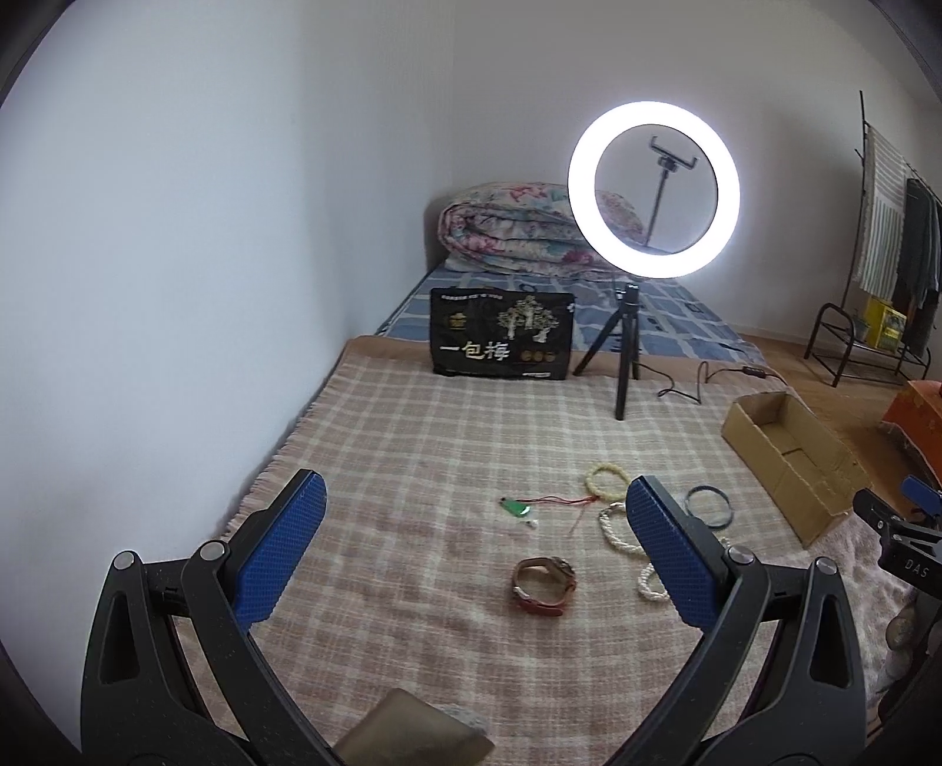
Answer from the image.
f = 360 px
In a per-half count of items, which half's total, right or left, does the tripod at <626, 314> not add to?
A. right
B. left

B

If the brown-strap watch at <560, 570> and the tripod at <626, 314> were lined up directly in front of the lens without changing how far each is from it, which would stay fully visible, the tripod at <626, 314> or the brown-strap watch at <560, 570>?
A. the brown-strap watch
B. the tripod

A

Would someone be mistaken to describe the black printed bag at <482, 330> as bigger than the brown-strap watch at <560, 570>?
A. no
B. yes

A

